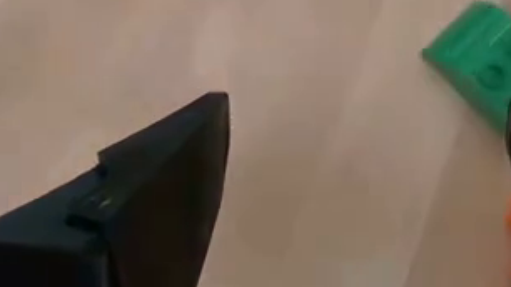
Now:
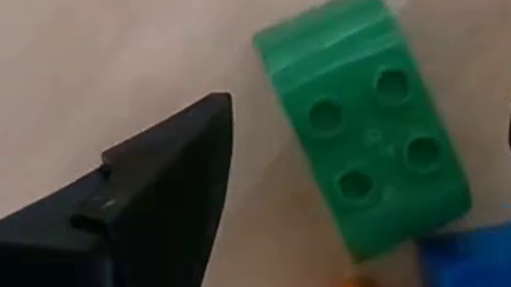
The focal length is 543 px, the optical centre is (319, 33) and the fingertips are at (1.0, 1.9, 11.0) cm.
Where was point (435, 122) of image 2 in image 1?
out of view
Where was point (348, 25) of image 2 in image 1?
[480, 22]
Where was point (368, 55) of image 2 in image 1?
[500, 34]
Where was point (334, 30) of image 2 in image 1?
[475, 27]
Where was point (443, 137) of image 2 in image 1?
out of view
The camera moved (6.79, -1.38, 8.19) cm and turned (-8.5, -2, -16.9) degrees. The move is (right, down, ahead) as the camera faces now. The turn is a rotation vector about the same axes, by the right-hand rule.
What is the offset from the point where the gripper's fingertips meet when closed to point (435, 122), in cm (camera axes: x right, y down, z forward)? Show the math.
Match in image 1: out of view, so can't triangulate
Estimated depth: about 12.3 cm
Right of the camera = (x - centre x) * depth / focal length = (435 - 319) * 12.3 / 543 = 2.6 cm
Down from the camera = (y - centre y) * depth / focal length = (122 - 33) * 12.3 / 543 = 2.0 cm
From the fingertips = (right, down, depth) - fingertips = (2.6, 2.0, 12.3) - (1.0, 1.9, 11.0) = (1.6, 0.1, 1.3) cm
Would the fingertips close on that exact spot? maybe
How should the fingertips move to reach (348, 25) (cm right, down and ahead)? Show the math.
Match in image 1: (480, 22)
Lens distortion: small
With the camera's turn undone = (480, 22) rotated by (8.5, 2, 16.9) degrees = (510, -7)
Shift in x = 510 - 348 = 162 px
Pixels from centre = 510 - 319 = 191 px
Depth = (focal length * move right - pixels from centre * move ahead) / shift = (543 * 6.79 - 191 * 8.19) / 162 = (3686.97 - 1564.29) / 162 = 2122.68 / 162 = 13.1 cm
Right of the camera = (x - centre x) * depth / focal length = (348 - 319) * 13.1 / 543 = 0.7 cm
Down from the camera = (y - centre y) * depth / focal length = (25 - 33) * 13.1 / 543 = -0.2 cm
From the fingertips = (right, down, depth) - fingertips = (0.7, -0.2, 13.1) - (1.0, 1.9, 11.0) = (-0.3, -2.1, 2.1) cm
Would the fingertips close on that exact spot? no
